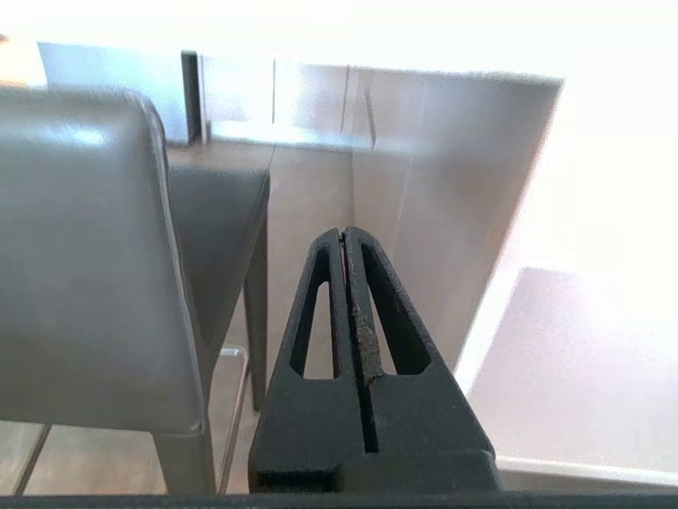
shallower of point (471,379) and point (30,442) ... Point (471,379).
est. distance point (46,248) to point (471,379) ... 32.3 centimetres.
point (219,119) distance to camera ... 216.2 centimetres.
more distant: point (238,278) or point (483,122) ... Point (238,278).
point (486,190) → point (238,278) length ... 28.0 centimetres.
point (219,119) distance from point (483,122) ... 200.6 centimetres.
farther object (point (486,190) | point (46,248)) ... Point (486,190).
